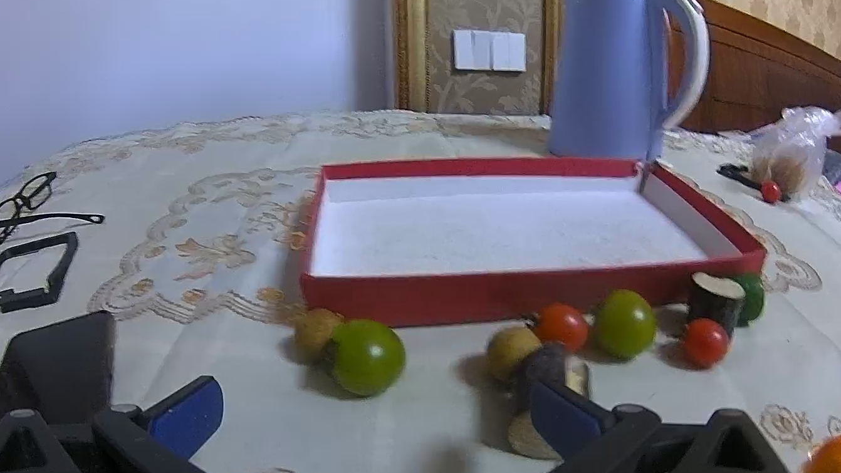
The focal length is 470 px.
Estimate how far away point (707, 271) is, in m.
0.238
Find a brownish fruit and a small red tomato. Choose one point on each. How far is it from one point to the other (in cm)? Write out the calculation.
Brownish fruit: at (511, 344), depth ≈ 20.4 cm
Small red tomato: at (705, 341), depth ≈ 19.9 cm
Gap across the image ≈ 11.3 cm
Depth gap = 20.4 − 19.9 = 0.5 cm
Total distance = √(gap across the image² + depth gap²) = √(11.3² + 0.5²) = 11.3 cm
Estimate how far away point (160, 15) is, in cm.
87.0
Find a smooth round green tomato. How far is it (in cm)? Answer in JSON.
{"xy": [626, 321], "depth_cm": 20.9}
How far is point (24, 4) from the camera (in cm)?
75.3
